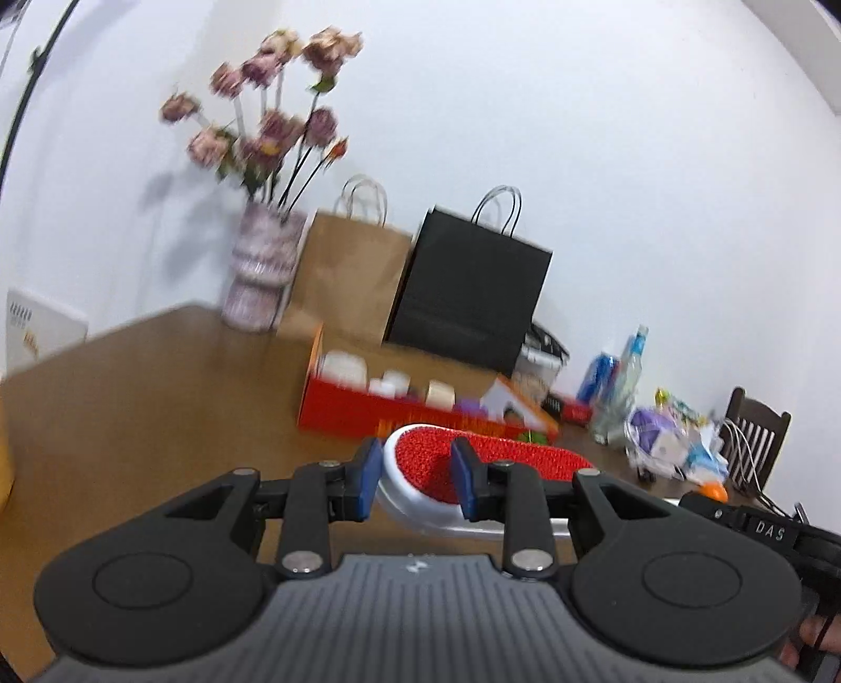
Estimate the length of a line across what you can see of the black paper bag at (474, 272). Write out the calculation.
Real size ≈ 25.5 cm
Opposite edges: (412, 252), (539, 293)
Size in pixels = √((539 − 412)² + (293 − 252)²) = 133 px
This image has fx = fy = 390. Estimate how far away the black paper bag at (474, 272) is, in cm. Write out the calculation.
Distance from the camera = focal length × real size ÷ size in pixels = 390 × 25.5 ÷ 133 = 74.8 cm
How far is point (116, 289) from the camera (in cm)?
74.9
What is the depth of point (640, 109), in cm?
74.2
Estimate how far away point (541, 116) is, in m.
0.741
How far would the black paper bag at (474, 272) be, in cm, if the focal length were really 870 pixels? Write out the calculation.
Distance from the camera = focal length × real size ÷ size in pixels = 870 × 25.5 ÷ 133 = 166.8 cm
